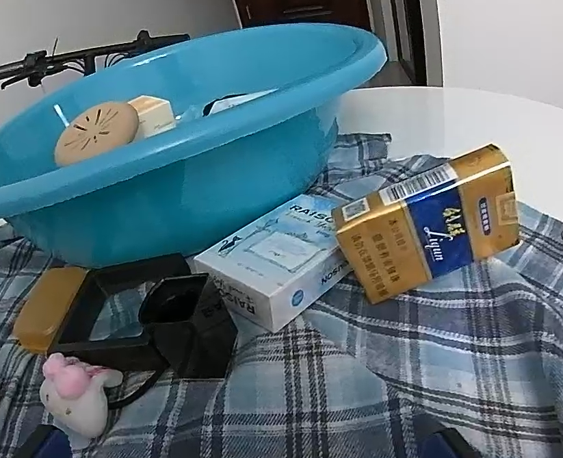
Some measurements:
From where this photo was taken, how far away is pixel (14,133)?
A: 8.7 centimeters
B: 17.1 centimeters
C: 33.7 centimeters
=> C
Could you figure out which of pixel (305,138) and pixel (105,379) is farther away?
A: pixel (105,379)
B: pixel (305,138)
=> B
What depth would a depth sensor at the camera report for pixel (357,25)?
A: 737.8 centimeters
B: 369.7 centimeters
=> B
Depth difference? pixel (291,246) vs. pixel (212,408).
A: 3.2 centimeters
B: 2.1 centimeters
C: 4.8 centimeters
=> C
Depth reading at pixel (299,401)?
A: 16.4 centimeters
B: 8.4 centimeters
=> A
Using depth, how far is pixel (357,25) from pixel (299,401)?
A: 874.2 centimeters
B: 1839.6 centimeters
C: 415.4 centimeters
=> C
